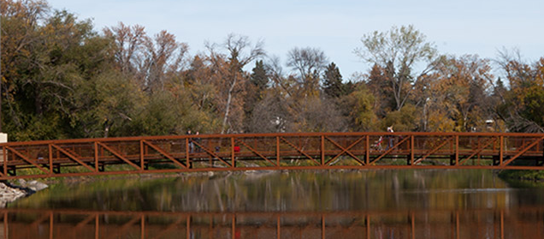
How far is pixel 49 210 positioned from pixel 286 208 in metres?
7.46

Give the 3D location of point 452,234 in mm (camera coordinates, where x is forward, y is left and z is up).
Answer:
(21405, -4203, -2668)

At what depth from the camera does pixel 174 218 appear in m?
27.1

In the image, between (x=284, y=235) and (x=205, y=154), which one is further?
(x=205, y=154)

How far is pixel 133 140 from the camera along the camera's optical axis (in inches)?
1378

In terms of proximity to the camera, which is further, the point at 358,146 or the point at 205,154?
the point at 358,146

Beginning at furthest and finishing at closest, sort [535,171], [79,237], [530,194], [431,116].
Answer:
[431,116] > [535,171] > [530,194] > [79,237]

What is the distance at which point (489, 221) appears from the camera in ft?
79.4

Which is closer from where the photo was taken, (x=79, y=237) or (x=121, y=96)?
(x=79, y=237)

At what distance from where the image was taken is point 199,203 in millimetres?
33560

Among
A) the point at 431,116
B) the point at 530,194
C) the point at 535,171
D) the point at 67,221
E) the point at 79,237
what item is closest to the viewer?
the point at 79,237

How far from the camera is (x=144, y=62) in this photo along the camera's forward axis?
75.2 meters

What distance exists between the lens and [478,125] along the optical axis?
7533cm

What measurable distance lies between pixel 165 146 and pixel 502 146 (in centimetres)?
2274

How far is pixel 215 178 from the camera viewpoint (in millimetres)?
55259

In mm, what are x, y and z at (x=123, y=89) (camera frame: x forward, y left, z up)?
(52275, 8211, 1664)

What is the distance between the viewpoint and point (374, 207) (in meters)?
29.7

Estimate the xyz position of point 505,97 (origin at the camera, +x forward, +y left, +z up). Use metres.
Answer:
(70.55, -17.93, 1.71)

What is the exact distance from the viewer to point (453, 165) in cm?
3441

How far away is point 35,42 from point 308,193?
18489 mm

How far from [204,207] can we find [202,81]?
43.9 metres

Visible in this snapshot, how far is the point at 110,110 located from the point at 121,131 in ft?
11.7

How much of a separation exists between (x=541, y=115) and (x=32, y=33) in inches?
1236
